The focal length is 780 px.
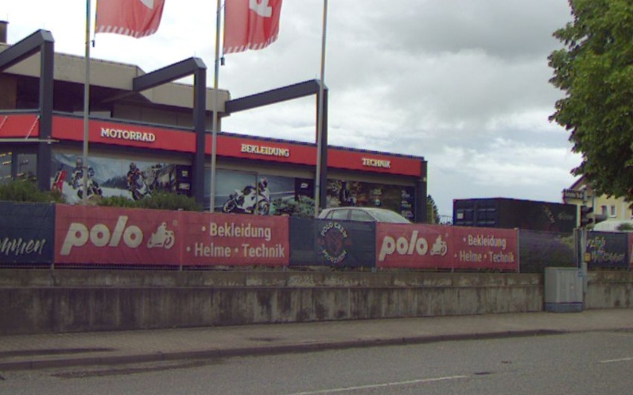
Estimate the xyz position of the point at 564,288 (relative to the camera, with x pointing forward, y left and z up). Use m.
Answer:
(21.38, -6.09, -2.24)

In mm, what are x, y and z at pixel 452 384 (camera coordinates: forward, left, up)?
(8915, -1438, -1961)

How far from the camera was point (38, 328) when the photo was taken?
463 inches

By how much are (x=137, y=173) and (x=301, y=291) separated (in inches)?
712

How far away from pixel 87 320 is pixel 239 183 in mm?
23584

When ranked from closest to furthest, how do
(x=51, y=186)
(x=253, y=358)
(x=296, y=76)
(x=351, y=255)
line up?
(x=253, y=358) < (x=351, y=255) < (x=51, y=186) < (x=296, y=76)

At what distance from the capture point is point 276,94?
135 ft

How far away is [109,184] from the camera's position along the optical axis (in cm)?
3122

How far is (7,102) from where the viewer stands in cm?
3393

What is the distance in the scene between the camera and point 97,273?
12821mm

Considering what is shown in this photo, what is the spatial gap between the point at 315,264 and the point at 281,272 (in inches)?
59.7

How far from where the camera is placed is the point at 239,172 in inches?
1415

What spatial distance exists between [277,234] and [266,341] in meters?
3.58

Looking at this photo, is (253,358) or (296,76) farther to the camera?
(296,76)

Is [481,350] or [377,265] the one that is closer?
[481,350]

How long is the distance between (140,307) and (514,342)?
6.20m

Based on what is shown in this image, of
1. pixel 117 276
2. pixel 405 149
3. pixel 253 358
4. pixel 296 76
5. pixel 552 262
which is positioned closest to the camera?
pixel 253 358

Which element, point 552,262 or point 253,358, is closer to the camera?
point 253,358

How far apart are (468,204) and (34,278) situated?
28.4 meters

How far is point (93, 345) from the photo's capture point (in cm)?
1053

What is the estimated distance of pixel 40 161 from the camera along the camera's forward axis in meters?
28.7

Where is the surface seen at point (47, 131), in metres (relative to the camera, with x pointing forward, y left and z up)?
(28.82, 10.27, 2.48)

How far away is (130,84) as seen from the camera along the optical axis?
3794cm
